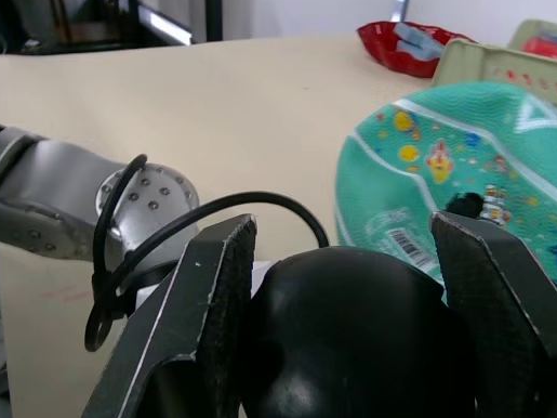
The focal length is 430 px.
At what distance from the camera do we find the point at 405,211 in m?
0.242

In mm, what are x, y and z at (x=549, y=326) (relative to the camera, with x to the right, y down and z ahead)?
(38, 16, 57)

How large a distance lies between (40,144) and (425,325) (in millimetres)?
244

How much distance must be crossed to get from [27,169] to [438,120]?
0.242 meters

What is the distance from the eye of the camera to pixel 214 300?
6.5 centimetres

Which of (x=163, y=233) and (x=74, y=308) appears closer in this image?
(x=163, y=233)

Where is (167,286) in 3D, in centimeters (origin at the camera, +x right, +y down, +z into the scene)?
(-1.8, 1.2, 6.9)

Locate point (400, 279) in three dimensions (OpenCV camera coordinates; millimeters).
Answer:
(24, 14, 82)

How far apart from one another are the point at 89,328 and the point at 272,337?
16.4 cm

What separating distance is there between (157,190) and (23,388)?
137 mm

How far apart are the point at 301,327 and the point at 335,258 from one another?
0.018 metres

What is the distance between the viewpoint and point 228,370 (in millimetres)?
71

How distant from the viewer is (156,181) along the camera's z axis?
0.251 meters

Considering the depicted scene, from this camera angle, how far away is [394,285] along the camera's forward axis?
0.263ft

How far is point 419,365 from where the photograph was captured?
0.225 feet

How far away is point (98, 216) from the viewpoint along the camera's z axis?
0.237m

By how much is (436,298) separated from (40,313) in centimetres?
28.7

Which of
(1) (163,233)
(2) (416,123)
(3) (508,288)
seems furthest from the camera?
(2) (416,123)

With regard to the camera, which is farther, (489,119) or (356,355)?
(489,119)

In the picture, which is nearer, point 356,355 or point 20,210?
point 356,355

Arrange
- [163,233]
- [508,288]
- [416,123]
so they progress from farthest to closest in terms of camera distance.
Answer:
[416,123] → [163,233] → [508,288]

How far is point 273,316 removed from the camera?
77 millimetres

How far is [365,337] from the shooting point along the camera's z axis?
0.071 m
